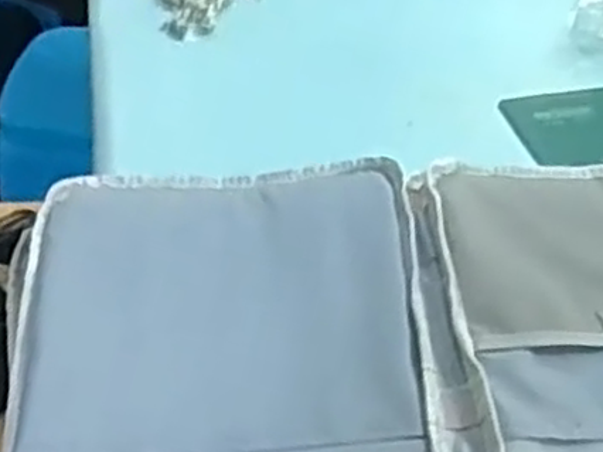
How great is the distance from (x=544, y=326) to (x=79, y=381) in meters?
0.250

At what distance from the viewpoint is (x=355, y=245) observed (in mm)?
550

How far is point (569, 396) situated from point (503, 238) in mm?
120

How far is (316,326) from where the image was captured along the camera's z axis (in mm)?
514

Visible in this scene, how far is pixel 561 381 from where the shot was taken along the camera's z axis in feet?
1.621

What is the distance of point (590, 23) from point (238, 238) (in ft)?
1.825

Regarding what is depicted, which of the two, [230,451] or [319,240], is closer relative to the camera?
[230,451]

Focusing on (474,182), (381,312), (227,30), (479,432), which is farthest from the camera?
(227,30)

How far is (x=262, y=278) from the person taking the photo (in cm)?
53.6

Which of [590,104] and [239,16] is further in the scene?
[239,16]

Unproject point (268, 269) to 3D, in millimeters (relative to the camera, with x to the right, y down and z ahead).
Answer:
(-18, 25, 540)

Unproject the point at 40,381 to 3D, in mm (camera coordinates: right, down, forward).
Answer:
(-130, 79, 494)

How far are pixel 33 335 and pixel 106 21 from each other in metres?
0.500

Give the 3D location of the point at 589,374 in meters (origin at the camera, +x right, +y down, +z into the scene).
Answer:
(0.156, 0.080, 0.499)

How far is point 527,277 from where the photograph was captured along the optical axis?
1.814 feet

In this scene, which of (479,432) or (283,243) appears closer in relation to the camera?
(479,432)

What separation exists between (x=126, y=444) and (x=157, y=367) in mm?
46

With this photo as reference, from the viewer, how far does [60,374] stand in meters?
0.496

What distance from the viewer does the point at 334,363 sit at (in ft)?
1.639

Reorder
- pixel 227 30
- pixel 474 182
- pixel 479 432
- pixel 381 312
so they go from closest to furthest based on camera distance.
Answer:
1. pixel 479 432
2. pixel 381 312
3. pixel 474 182
4. pixel 227 30

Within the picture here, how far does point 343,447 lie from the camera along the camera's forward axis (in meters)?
0.469

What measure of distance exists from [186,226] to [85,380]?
0.370 feet

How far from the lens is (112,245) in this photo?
55.7 cm
